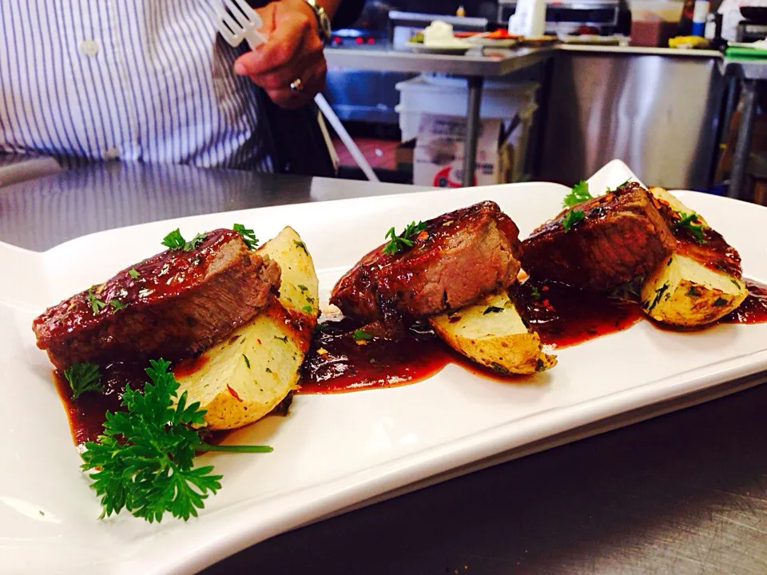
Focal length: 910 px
When you look at this photo, can you tell me which of the two, the metal prep table near x=448, y=67 or the spot at x=661, y=426, is positioned farther away from the camera that took it? Reply in plain English.
Answer:
I'd go with the metal prep table near x=448, y=67.
If I'm looking through this camera, how far away is the plastic storage container near x=457, y=101? Reply in plain English.
Answer:
The plastic storage container near x=457, y=101 sits about 3.37 meters away.
Depth of the cardboard box near x=451, y=152 from the viewer? Reply in plain English.
Answer:
It's about 3.33 meters away.
How much distance separates the camera from the spot at x=312, y=363? Reply in plain English.
Answer:
Approximately 1.34 meters.
Quick check: how far is the cardboard box near x=451, y=152 from the spot at x=312, y=363? Reply in plain English.
Answer:
About 2.11 meters.
Report the depth value at the spot at x=12, y=52. Reply in plain English.
Answer:
I'd estimate 1.94 meters.
